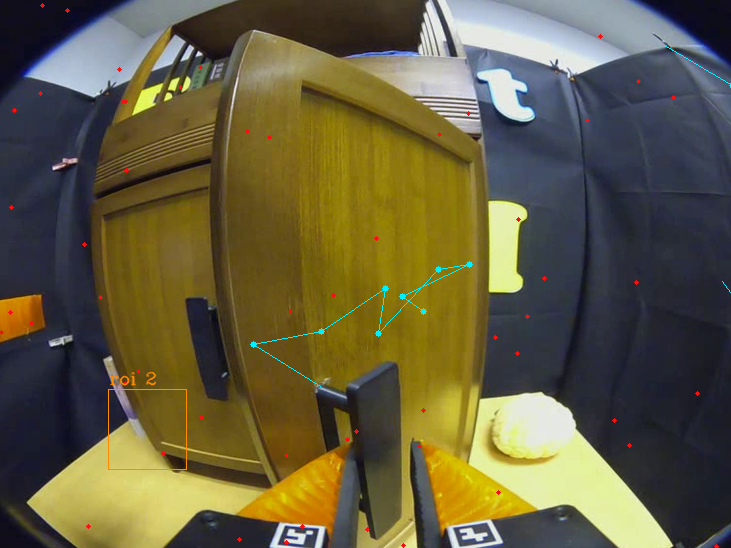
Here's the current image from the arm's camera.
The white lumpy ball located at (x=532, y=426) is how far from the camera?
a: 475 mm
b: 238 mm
a
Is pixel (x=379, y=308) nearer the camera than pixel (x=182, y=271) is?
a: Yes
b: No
a
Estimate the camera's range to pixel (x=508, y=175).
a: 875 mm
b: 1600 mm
a
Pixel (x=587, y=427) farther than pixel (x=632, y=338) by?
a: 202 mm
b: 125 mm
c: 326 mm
b
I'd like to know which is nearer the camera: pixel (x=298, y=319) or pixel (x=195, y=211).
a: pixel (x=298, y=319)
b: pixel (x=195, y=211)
a
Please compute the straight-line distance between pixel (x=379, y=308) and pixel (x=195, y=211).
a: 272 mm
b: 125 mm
a
